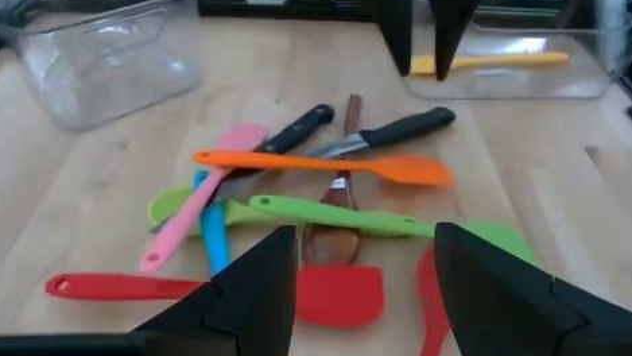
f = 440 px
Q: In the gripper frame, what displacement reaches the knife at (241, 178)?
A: 7.2 cm to the left, 7.2 cm down and 21.6 cm forward
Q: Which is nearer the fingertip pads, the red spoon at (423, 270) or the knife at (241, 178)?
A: The red spoon
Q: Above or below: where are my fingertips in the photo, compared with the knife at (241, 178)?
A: Below
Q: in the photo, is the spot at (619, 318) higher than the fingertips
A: No
